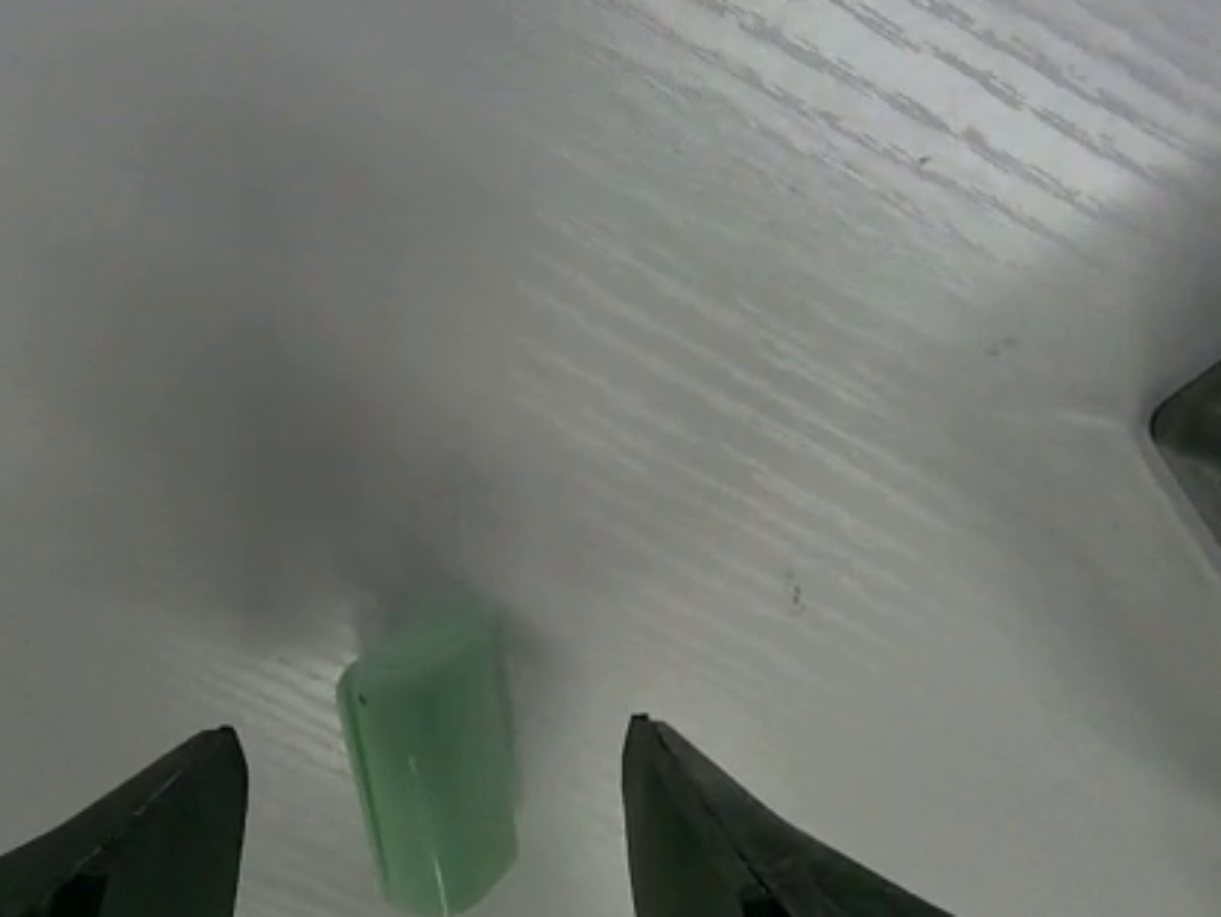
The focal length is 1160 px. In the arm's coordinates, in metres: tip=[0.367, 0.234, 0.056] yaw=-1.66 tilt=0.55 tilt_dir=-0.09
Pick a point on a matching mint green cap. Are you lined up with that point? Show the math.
Matching mint green cap: at (425, 708)
Where the gripper would land: (434, 719)
Offset right in the image ~ -0.002 m
Offset up in the image ~ 0.002 m
Image right, in the arm's axes = (cos(yaw), sin(yaw)) = (cos(-1.66), sin(-1.66)) = (-0.089, -0.996)
Image up, in the arm's axes = (-sin(yaw), cos(yaw)) = (0.996, -0.089)
Move = offset right * image right + offset up * image up = -0.002 * (-0.089, -0.996) + 0.002 * (0.996, -0.089) = (0.002, 0.002) m
Target = tip + move = (0.367, 0.234) + (0.002, 0.002) = (0.369, 0.236) m
Distance to move = sqrt(0.002**2 + 0.002**2) = 0.003 m
Lined up (within 0.02 m)? 0.003 < 0.02, so yes
